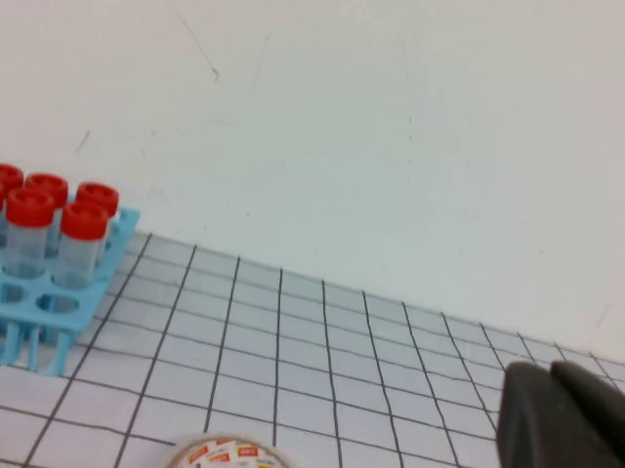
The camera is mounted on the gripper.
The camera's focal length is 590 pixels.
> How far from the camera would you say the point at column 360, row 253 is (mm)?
656 millimeters
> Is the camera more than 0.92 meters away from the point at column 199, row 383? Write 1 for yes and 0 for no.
0
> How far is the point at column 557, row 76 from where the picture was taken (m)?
0.580 meters
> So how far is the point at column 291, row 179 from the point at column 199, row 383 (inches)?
9.7 inches
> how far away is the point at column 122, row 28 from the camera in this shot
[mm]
550 millimeters
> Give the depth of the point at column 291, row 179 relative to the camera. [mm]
617 millimeters
